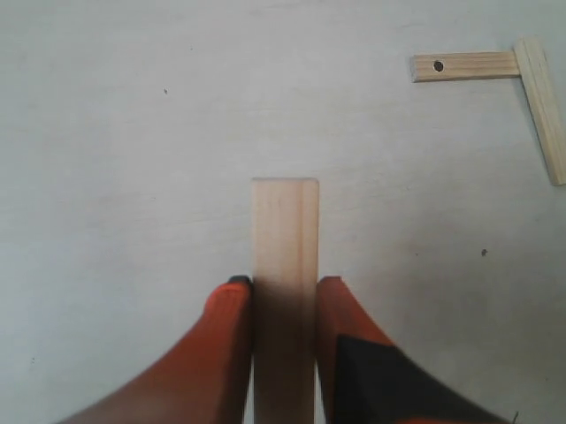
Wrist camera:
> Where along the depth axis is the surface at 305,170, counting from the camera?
It's 11.4 in away.
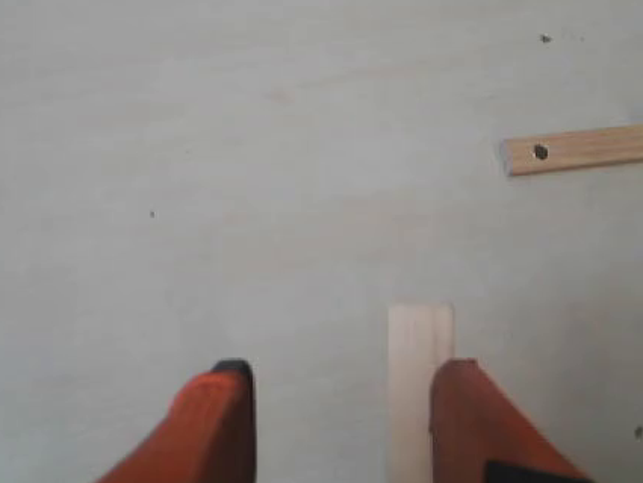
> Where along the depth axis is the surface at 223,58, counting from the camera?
It's 14.4 in away.
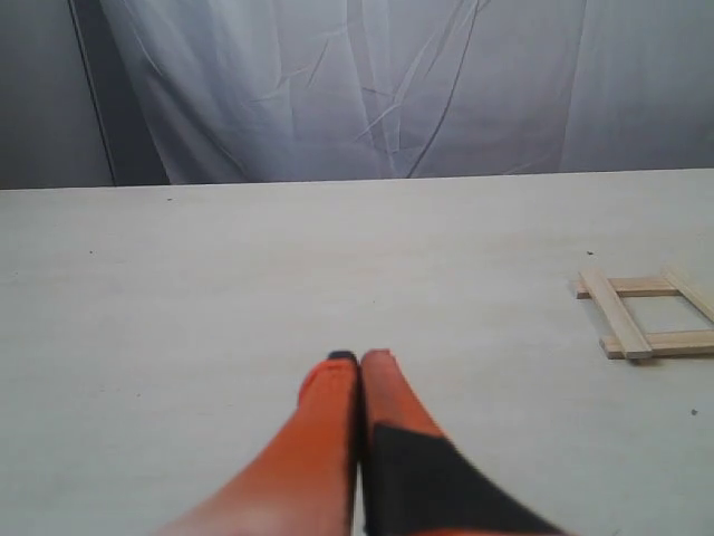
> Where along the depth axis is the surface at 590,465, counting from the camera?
It's 13.1 in away.
